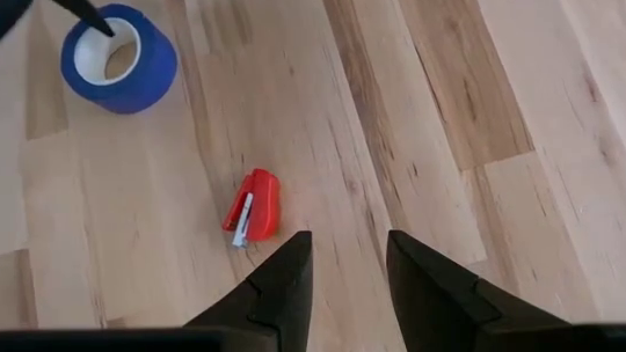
(1) Depth estimate for point x=213, y=265, please. Use metres.
Solution: 0.219m
(2) How far off is point x=532, y=58 from whoever took this picture? Use metres.
Solution: 0.214m
(3) Where along the depth axis is point x=227, y=67, counting from the camera? Use metres.
Solution: 0.240m
